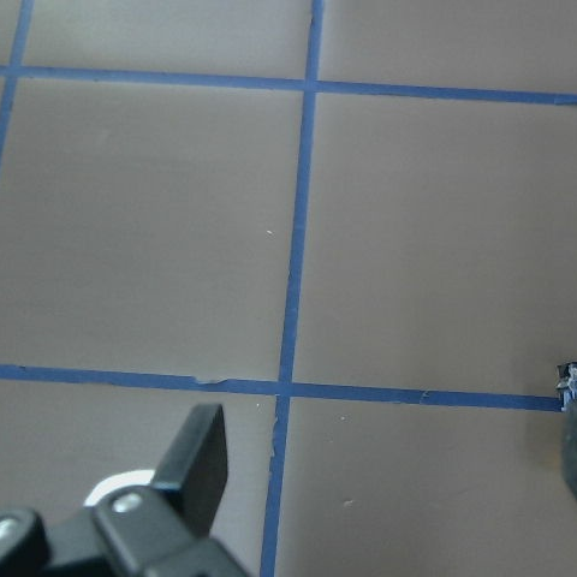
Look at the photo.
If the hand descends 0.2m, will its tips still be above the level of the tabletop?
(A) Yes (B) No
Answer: A
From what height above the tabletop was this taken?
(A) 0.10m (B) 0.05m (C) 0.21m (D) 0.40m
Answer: D
